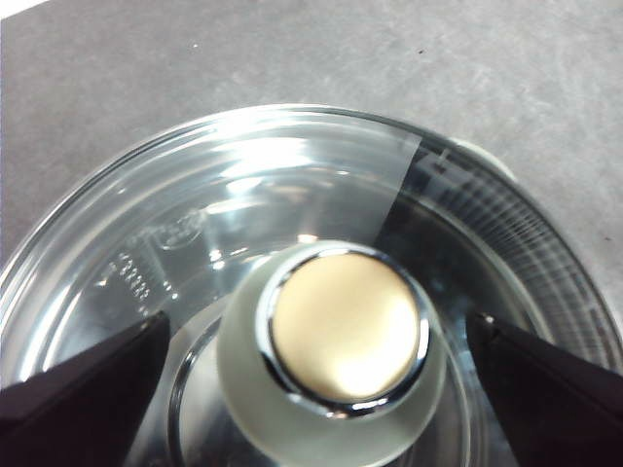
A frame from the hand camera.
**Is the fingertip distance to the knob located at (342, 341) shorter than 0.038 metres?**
yes

